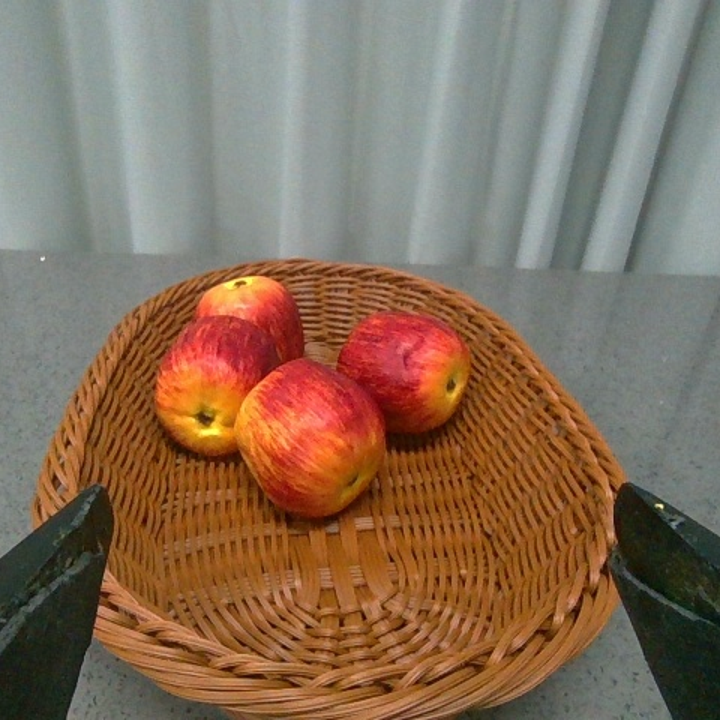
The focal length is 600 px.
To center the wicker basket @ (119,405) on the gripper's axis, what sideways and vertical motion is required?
left: 0.102 m / down: 0.102 m
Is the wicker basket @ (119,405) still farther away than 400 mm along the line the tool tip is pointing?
no
